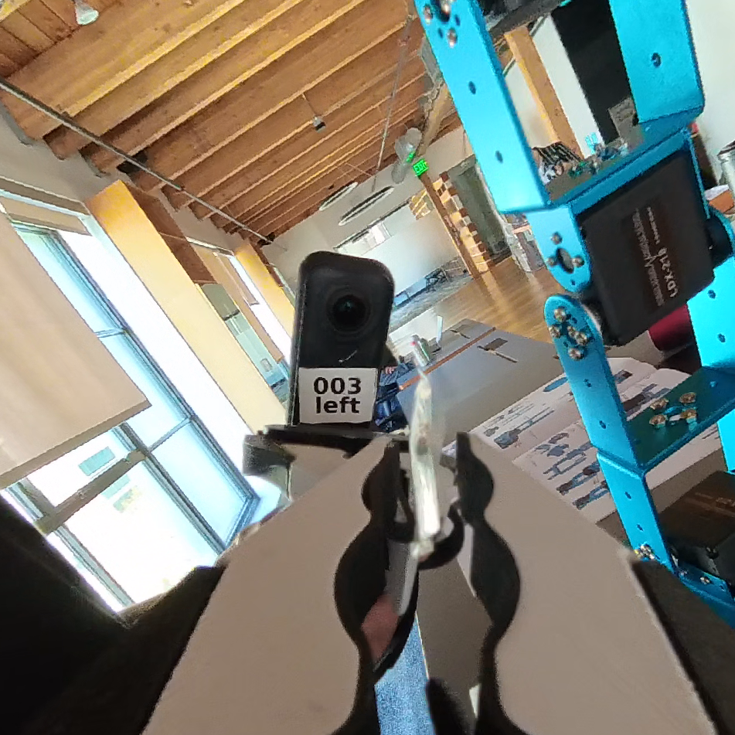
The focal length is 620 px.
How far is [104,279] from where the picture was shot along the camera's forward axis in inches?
197.47

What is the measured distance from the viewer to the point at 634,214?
0.599 feet

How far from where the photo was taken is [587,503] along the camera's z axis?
0.487m

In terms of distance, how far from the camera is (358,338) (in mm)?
318

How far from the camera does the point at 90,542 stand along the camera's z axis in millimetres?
2964

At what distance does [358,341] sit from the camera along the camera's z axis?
1.043 ft

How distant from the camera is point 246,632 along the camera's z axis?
79 mm

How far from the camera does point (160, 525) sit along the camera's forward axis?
3.683 metres
